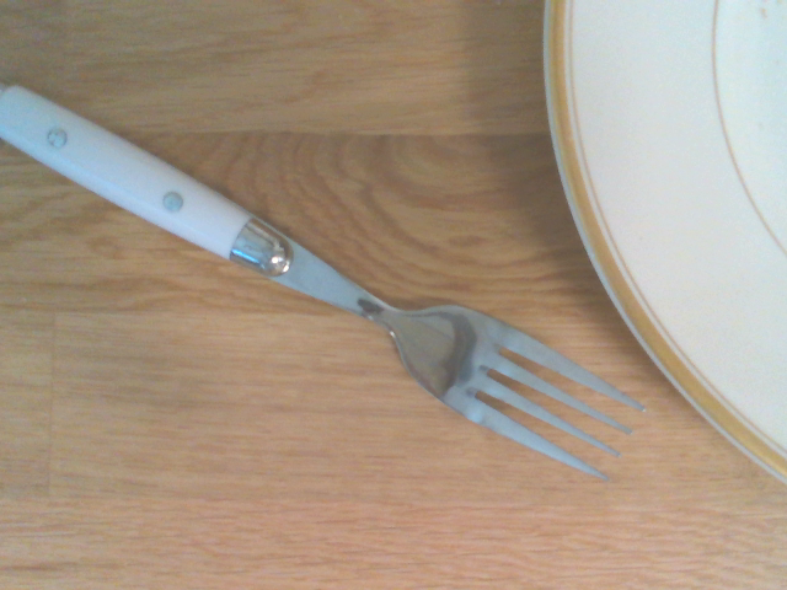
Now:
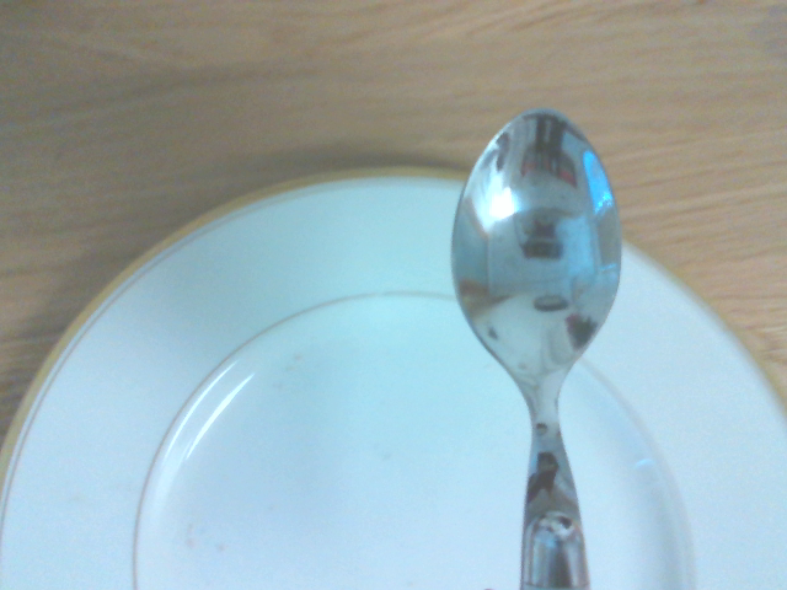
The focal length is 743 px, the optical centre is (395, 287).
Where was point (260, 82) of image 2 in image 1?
out of view
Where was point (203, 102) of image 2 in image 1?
out of view
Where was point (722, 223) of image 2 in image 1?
out of view
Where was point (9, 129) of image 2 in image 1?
out of view
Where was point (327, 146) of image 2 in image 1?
out of view
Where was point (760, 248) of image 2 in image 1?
out of view
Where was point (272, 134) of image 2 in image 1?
out of view
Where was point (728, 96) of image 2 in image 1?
out of view
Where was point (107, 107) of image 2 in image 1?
out of view
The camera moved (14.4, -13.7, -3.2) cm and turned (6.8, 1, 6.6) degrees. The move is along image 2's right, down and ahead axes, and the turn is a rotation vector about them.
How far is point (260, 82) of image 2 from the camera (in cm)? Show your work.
In image 1: out of view, so can't triangulate
Estimated depth ≈ 25.4 cm
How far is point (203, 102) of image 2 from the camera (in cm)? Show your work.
In image 1: out of view, so can't triangulate
Estimated depth ≈ 25.3 cm
